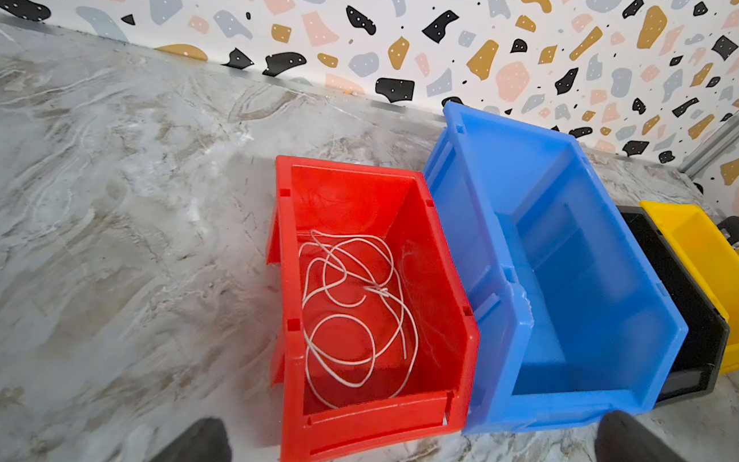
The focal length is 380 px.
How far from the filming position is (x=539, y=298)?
38.1 cm

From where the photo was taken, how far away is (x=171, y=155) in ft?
1.161

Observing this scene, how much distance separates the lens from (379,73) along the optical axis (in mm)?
498

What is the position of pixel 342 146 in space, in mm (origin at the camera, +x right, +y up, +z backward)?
(-28, 88, -429)

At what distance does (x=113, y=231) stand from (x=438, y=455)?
0.906ft

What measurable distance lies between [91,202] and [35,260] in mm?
52

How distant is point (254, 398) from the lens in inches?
10.29

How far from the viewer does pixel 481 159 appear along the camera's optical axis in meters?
0.364

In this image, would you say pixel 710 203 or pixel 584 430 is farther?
pixel 710 203

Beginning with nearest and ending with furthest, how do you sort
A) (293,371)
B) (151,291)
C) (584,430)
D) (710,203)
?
(293,371) < (151,291) < (584,430) < (710,203)

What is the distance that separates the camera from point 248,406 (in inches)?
10.16

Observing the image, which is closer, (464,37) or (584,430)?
(584,430)

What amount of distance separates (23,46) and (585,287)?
0.549 meters

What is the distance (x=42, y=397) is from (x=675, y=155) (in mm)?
955

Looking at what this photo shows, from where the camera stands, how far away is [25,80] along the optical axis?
35.7cm

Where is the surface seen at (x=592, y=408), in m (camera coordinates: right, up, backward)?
(0.160, -0.119, -0.262)

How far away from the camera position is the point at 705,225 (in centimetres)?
42.7

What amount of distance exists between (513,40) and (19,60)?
0.522 m

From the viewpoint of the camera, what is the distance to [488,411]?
23.5 cm

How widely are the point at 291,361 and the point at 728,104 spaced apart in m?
0.852

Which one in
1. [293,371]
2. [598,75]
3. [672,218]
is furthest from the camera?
[598,75]

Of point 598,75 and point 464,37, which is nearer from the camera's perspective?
point 464,37

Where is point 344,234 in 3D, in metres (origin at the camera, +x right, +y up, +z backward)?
(-0.020, -0.002, -0.348)
